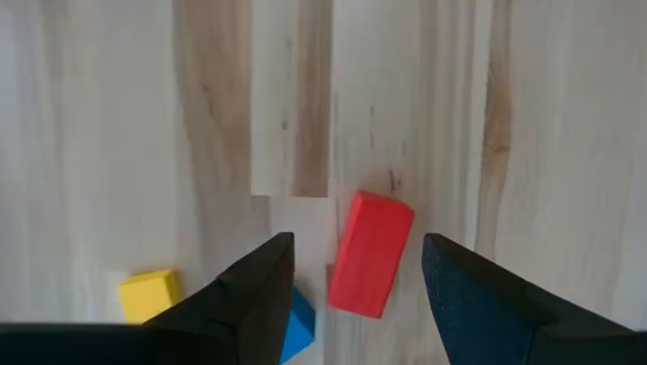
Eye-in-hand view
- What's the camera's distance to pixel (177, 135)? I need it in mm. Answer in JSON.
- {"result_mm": 215}
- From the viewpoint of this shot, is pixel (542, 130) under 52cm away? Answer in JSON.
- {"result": true}
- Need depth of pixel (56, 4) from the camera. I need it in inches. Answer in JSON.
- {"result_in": 8}
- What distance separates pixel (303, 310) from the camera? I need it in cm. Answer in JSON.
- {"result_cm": 21}
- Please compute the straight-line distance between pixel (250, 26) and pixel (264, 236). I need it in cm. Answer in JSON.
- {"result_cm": 12}
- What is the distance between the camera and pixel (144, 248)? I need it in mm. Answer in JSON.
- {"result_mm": 224}
